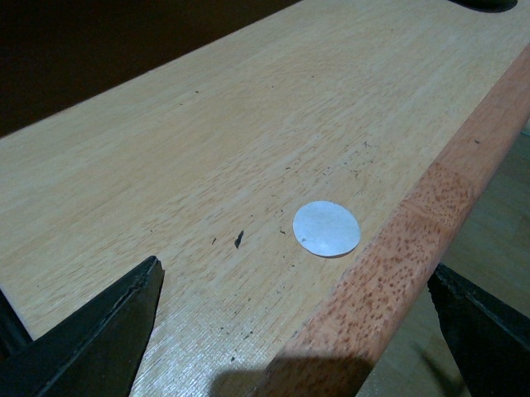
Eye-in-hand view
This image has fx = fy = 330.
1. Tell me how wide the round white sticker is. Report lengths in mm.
24 mm
